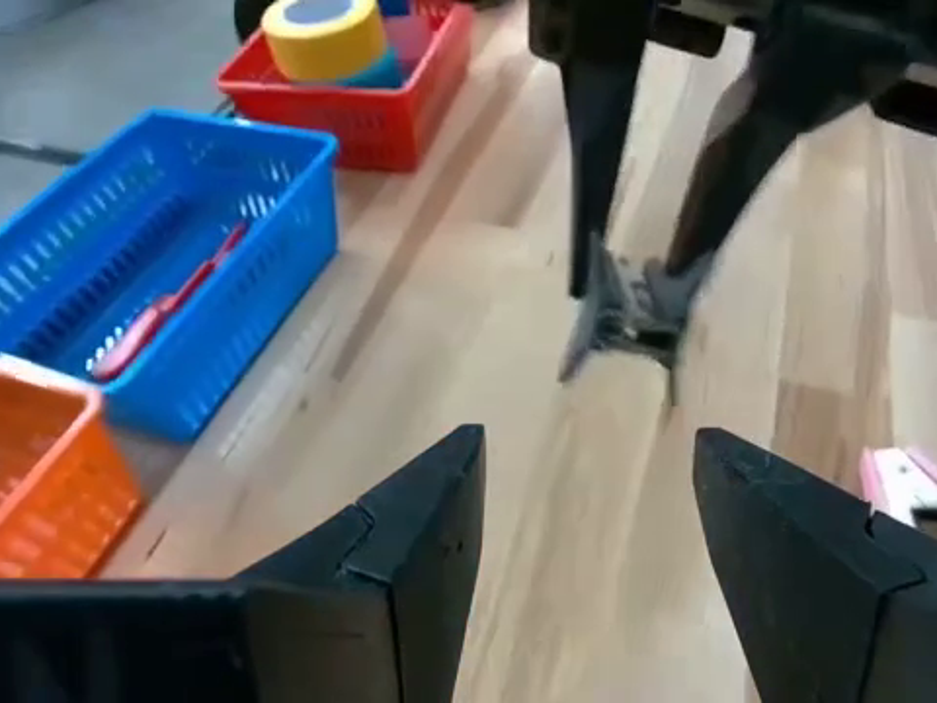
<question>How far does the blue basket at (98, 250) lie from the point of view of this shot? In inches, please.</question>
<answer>The blue basket sits about 11.8 in away.</answer>
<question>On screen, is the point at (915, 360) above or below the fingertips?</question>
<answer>In the image, the point at (915, 360) is above the fingertips.</answer>
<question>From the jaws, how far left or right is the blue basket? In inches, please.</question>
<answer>I'd say 8.6 in to the left.</answer>
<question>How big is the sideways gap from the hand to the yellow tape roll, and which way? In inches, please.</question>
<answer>4.6 in to the left to line up with the yellow tape roll.</answer>
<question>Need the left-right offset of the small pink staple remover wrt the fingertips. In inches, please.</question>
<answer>Roughly 4.6 in to the right for the small pink staple remover.</answer>
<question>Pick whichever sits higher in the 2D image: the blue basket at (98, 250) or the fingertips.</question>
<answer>In the 2D image, the blue basket at (98, 250) appears higher than the fingertips.</answer>
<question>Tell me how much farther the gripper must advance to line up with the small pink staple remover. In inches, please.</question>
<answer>About 3.6 in, forward only.</answer>
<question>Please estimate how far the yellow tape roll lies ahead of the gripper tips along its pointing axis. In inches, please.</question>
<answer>The yellow tape roll: 10.2 in.</answer>
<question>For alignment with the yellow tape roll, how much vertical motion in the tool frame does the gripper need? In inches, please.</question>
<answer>I'd say 4.0 in up.</answer>
